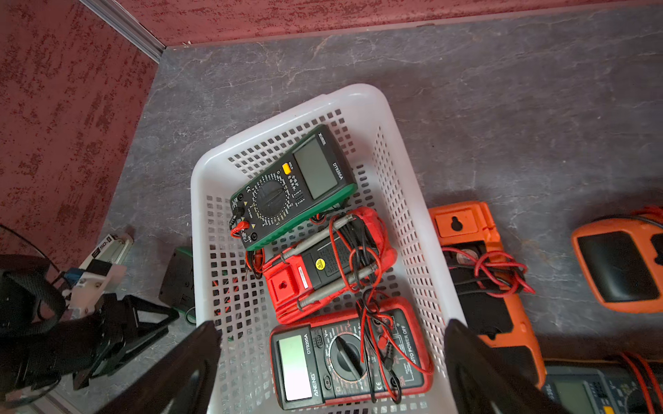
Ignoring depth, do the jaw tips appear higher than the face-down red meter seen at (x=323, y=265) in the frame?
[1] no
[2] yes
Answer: 1
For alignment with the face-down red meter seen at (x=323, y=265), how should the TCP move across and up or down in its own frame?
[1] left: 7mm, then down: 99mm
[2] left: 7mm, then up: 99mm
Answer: 1
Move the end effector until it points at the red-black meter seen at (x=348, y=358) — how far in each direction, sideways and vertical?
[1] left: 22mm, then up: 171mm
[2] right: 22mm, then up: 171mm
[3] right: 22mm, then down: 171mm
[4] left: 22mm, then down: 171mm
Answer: 3
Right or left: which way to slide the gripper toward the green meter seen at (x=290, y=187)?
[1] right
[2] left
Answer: 2
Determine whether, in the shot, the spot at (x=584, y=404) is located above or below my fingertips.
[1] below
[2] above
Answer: 1
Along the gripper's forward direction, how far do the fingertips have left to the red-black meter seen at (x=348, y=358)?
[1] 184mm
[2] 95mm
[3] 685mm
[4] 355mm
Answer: 2
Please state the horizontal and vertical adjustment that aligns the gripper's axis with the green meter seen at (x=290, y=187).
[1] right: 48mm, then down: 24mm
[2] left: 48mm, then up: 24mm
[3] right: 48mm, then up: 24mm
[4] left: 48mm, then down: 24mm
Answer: 4
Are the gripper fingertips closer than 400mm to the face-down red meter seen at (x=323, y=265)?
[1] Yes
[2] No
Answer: 1
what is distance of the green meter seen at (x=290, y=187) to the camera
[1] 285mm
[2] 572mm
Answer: 1
